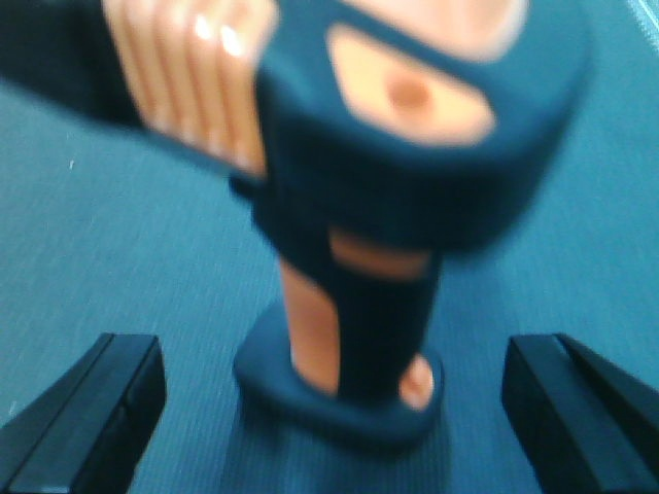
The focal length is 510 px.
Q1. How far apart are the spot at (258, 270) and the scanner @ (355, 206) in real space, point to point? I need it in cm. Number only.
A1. 17.3

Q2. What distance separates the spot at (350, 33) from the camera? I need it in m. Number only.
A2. 0.067

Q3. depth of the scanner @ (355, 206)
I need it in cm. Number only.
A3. 7.7

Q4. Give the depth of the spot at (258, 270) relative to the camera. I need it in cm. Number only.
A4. 24.4

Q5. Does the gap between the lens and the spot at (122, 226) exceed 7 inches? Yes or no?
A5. yes

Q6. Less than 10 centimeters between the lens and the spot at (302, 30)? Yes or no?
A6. yes

